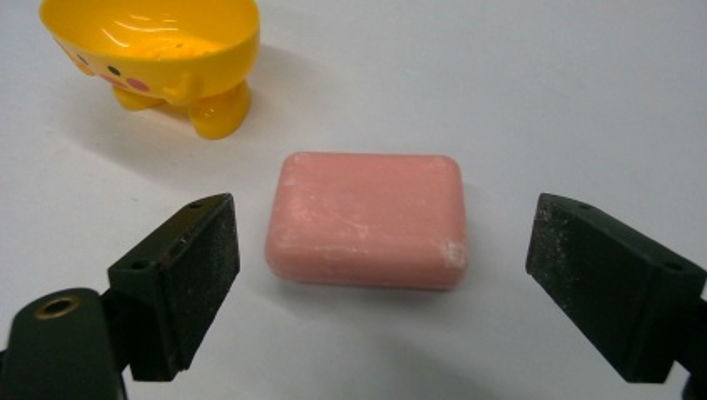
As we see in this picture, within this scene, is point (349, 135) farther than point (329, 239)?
Yes

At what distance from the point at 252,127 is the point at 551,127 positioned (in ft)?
0.542

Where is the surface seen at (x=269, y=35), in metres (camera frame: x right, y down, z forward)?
(-0.059, -0.116, 0.255)

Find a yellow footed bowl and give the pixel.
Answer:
(157, 50)

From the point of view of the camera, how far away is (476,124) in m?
0.200

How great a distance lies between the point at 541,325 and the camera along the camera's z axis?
0.141 meters

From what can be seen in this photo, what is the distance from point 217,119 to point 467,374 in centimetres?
17.2

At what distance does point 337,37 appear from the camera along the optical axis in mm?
250

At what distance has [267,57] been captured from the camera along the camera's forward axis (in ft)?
0.794

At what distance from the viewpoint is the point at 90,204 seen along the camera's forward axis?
185mm

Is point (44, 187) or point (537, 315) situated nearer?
point (537, 315)

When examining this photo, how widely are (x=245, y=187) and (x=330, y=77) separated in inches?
3.61

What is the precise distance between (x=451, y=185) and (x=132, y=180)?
16.3 cm

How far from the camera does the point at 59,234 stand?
0.176m

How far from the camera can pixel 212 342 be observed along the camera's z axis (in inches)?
5.68

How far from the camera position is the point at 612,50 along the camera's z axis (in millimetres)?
226

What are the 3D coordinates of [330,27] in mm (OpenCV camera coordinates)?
(-16, -123, 257)

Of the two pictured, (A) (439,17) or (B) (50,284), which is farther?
(A) (439,17)
